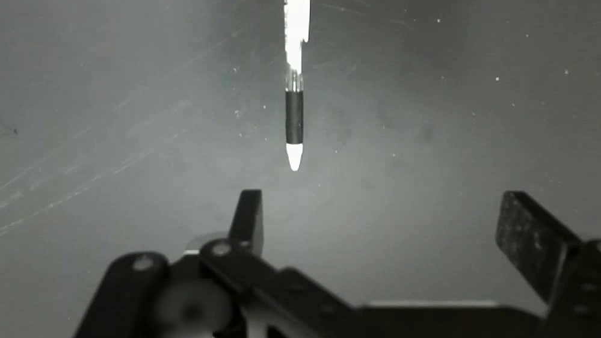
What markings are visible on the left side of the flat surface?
Faint, pale diagonal streaks resembling scratches or scuffs are visible there.
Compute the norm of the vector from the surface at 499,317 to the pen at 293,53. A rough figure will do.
Roughly 0.21 meters
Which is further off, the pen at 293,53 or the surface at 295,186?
The surface at 295,186
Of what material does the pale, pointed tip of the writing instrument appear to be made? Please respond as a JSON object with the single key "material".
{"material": "plastic"}
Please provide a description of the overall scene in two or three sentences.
A pen with a dark grip and a pale tip lies on a plain grey surface, entering the view from the top edge with its tip pointing downwards. The dark fingers of a gripper are visible along the bottom of the image, spread apart. The image appears almost entirely in shades of grey.
